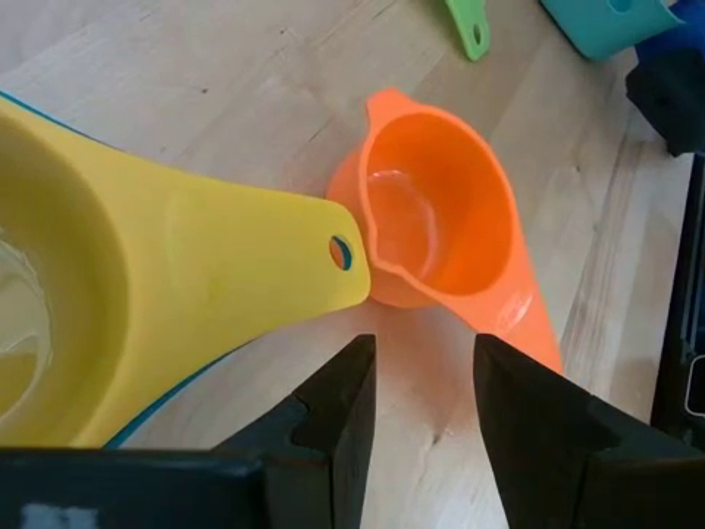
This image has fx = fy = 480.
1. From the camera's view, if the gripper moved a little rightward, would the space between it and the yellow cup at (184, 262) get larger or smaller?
larger
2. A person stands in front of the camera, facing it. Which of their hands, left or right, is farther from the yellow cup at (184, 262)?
left
